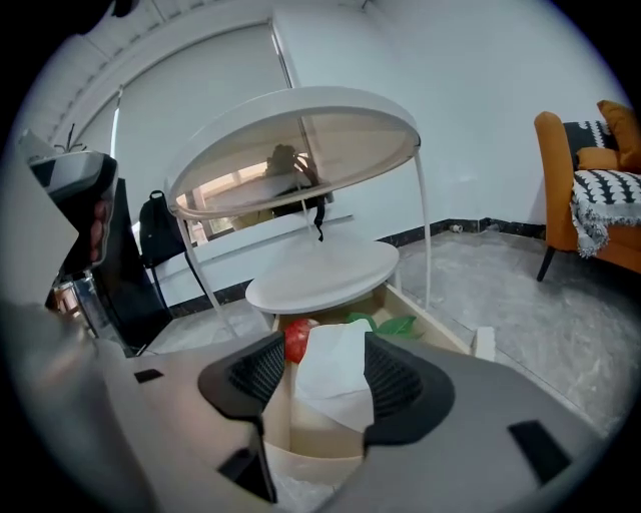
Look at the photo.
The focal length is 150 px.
* **point (431,200) distance from viewpoint:** 98.2 cm
* **point (382,260) camera distance:** 34.9 cm
* **point-to-point distance point (350,299)–point (382,260):** 15.7 cm
